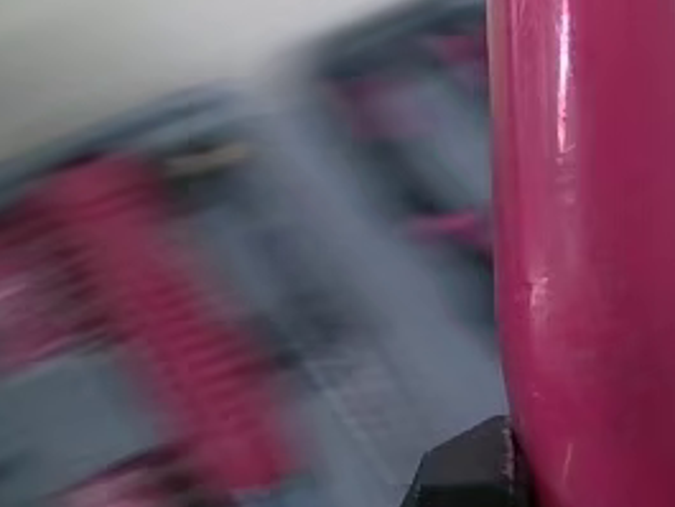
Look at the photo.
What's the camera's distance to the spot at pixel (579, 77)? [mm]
Its depth is about 97 mm.
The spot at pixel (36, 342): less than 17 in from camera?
yep
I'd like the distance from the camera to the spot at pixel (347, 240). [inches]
10.0 in or so.
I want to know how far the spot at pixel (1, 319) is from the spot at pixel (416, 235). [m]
Approximately 0.099 m.
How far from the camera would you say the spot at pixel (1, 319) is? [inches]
About 9.8 in.
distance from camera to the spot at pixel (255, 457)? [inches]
The spot at pixel (255, 457) sits about 8.7 in away.
